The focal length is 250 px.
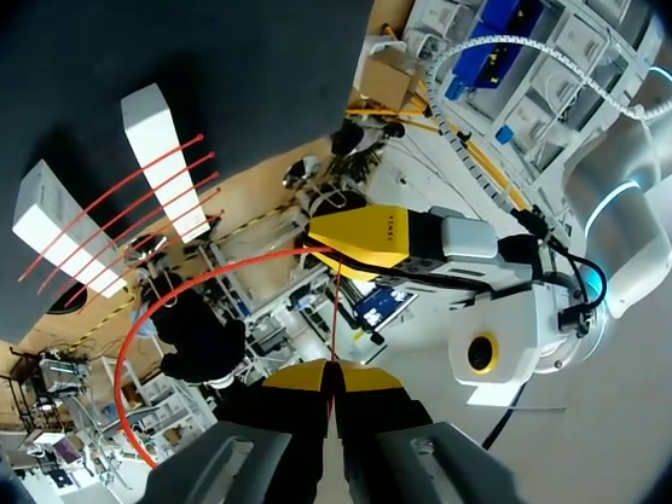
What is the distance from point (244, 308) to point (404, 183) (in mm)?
2141

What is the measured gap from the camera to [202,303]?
140.9 centimetres

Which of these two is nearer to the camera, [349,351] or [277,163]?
[277,163]

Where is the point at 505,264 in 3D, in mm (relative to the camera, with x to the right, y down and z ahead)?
(95, 7, 120)

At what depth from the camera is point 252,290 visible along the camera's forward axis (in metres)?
3.572

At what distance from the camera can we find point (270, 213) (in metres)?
2.291

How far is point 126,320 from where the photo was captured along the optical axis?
177.1 cm

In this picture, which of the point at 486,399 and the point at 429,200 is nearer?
the point at 486,399

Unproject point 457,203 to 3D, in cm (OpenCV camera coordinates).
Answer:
(122.8, -48.7, 233.9)

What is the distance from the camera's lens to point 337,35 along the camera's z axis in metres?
0.370

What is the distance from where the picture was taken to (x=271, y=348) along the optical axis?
3.131 meters

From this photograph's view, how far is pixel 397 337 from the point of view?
17.511 feet

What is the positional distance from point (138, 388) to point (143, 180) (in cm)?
325.7

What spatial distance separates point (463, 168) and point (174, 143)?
2345 mm

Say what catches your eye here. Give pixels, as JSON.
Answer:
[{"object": "strap", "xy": [134, 331]}]

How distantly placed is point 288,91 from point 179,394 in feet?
15.046

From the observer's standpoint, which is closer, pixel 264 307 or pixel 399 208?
pixel 399 208

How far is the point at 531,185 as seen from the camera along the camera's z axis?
46.09 inches
